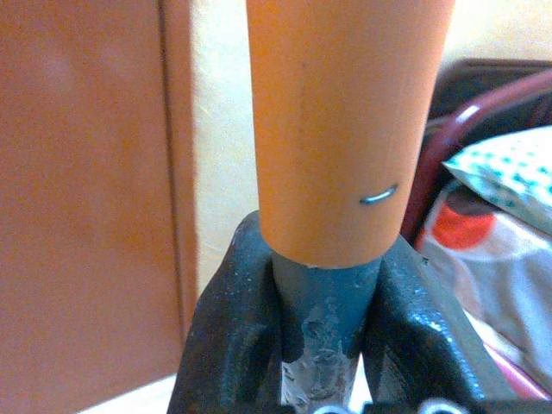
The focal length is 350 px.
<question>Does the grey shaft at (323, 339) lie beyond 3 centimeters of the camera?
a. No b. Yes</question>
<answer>b</answer>
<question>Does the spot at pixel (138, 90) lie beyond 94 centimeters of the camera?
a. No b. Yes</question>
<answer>a</answer>
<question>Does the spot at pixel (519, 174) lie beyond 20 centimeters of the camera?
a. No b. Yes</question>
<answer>b</answer>
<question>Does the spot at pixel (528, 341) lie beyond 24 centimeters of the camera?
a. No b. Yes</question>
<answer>b</answer>
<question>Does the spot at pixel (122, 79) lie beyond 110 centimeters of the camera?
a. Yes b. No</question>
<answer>b</answer>
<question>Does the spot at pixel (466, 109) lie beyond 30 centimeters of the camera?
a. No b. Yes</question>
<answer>b</answer>
